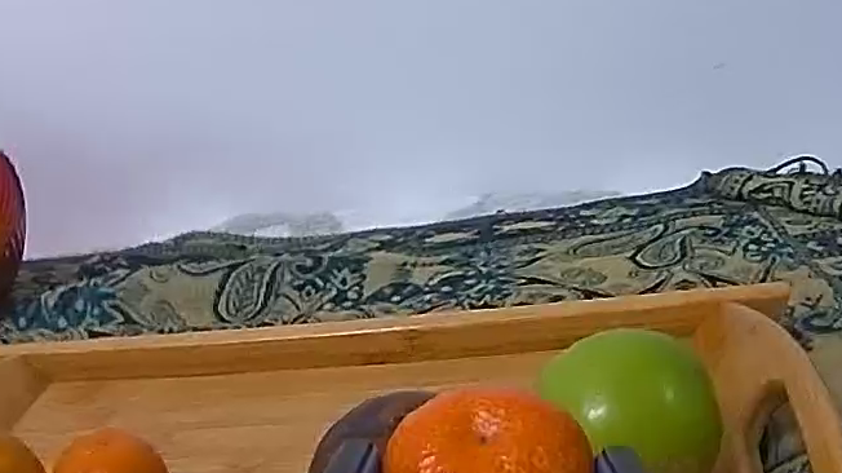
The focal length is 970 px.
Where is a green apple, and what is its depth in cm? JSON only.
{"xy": [639, 389], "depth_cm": 26.5}
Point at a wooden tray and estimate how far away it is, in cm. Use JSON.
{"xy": [238, 407], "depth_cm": 38.5}
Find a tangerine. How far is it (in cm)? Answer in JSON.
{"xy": [488, 471], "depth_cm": 13.0}
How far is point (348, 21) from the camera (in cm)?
66.1
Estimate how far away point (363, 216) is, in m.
0.71
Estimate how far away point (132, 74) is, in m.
0.69
